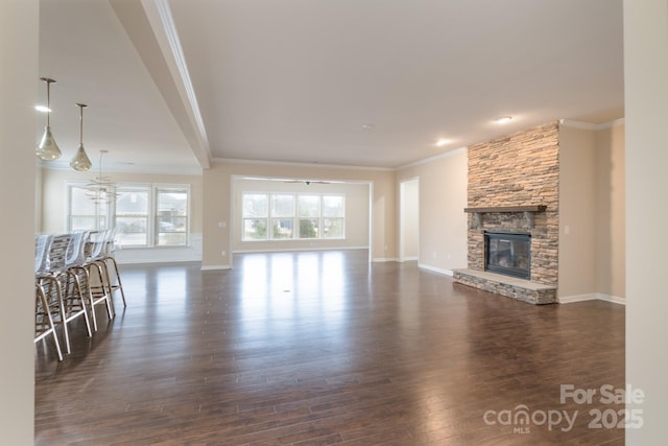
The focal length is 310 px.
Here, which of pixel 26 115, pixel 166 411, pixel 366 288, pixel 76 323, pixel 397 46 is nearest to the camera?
pixel 26 115

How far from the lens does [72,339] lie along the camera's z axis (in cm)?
327

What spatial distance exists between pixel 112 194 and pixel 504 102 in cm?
939

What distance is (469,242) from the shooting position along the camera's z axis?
20.9 ft

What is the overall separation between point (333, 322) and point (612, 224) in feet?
14.9

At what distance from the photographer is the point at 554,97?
12.4 ft

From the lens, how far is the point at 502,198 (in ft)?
18.3

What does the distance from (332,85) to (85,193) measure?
333 inches

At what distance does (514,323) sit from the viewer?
12.5 ft

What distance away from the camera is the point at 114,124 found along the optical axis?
4.83m

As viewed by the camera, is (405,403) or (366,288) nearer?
(405,403)

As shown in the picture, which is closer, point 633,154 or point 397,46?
point 633,154

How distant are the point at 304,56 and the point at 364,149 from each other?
3.99 meters

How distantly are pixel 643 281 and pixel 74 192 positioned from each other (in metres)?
11.0

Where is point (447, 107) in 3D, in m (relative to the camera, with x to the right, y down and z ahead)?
(1.50, -1.53, 4.09)

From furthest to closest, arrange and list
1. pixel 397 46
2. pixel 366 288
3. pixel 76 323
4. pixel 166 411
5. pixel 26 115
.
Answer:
pixel 366 288 > pixel 76 323 > pixel 397 46 > pixel 166 411 > pixel 26 115

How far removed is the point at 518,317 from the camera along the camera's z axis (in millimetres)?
4059

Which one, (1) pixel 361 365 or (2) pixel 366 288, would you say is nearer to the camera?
(1) pixel 361 365

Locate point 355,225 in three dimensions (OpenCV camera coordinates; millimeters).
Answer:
(880, 86, 12742)

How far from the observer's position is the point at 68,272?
352 cm

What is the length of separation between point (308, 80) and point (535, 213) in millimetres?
4163

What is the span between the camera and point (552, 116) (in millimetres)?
4492

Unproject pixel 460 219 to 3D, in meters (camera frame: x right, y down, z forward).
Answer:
(2.73, -0.07, 6.68)
